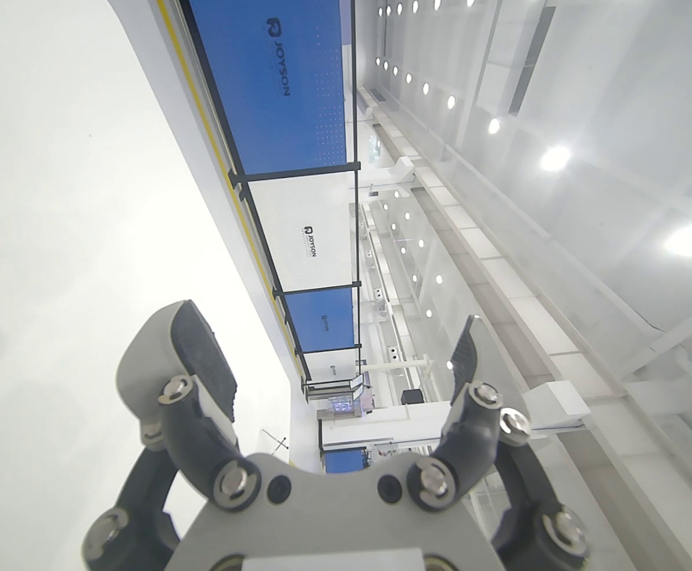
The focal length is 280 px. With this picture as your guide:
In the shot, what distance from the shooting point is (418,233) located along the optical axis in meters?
7.20

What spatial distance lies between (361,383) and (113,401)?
3962mm

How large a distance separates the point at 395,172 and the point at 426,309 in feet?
11.70

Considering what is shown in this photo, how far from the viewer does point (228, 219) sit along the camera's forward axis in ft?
6.91

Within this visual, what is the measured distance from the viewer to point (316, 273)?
2829mm

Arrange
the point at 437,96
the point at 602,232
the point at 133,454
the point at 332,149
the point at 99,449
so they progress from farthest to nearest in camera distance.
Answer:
the point at 437,96 > the point at 602,232 > the point at 332,149 > the point at 133,454 > the point at 99,449

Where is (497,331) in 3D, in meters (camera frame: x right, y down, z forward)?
(2.895, 0.888, 5.044)

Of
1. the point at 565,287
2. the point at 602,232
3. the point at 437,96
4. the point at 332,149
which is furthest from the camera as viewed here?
the point at 437,96

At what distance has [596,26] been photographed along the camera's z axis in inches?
135.07

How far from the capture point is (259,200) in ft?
7.69

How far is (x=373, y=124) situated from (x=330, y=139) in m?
7.36

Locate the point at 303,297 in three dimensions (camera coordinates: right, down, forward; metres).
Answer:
(-0.505, 0.151, 3.018)

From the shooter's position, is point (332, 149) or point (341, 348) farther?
point (341, 348)

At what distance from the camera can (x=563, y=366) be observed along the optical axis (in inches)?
151.30

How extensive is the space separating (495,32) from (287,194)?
17.791 ft

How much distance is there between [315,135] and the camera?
2112 mm

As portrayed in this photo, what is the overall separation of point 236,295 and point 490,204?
599.8 cm

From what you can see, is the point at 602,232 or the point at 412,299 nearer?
the point at 602,232

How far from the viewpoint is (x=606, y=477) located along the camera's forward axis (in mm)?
3274

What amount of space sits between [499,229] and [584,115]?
199.1cm

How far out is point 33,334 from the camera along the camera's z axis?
6.54 inches

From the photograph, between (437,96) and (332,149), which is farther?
(437,96)

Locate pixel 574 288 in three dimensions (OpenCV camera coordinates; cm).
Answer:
(343.3, 5.7, 403.5)
